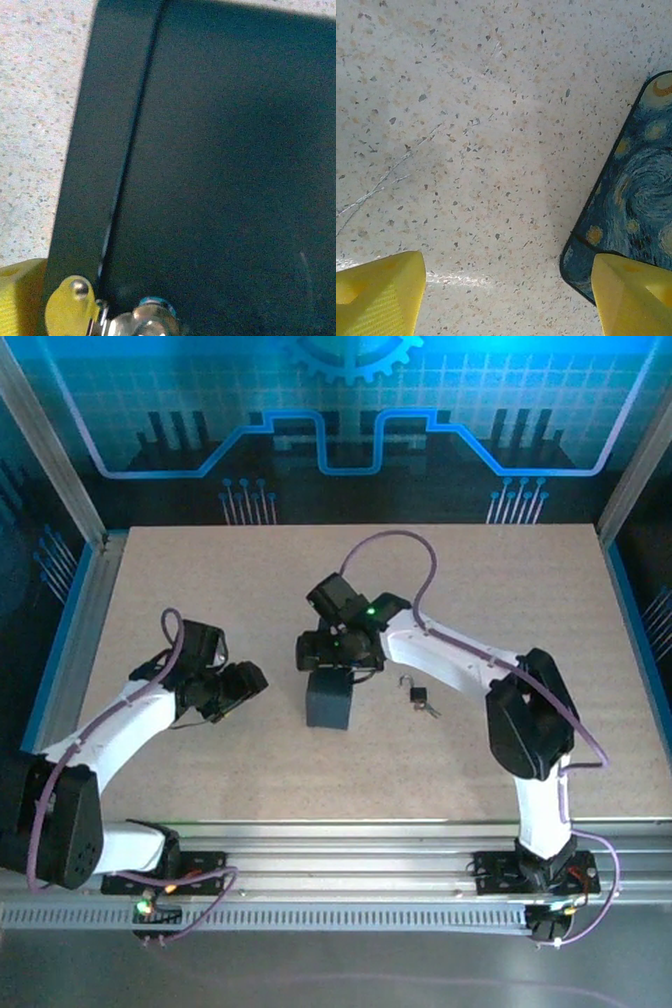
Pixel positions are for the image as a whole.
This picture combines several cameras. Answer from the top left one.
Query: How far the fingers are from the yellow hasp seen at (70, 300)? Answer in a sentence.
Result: The distance from the fingertips to the yellow hasp seen at (70, 300) is 0.040m.
